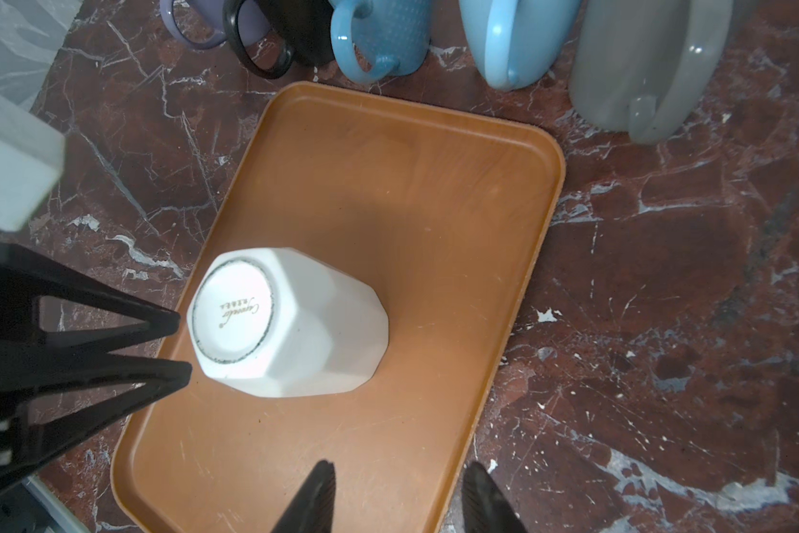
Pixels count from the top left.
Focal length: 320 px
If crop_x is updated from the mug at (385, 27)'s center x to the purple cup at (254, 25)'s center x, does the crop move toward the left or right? Left.
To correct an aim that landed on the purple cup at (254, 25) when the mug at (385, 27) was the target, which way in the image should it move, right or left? Right.
